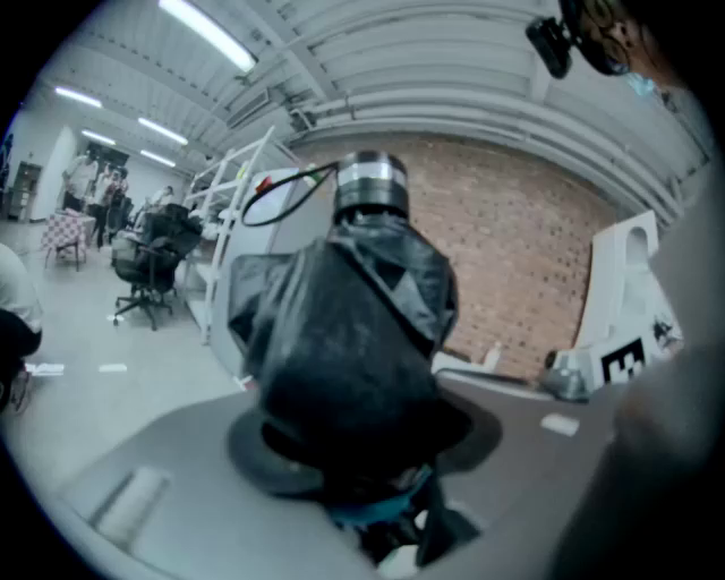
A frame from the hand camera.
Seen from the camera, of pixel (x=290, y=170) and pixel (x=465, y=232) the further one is pixel (x=465, y=232).
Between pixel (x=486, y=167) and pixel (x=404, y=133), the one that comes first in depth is pixel (x=486, y=167).
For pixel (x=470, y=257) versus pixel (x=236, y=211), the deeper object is pixel (x=236, y=211).
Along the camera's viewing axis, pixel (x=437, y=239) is 1122mm out.
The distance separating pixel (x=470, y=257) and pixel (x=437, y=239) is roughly 258mm.
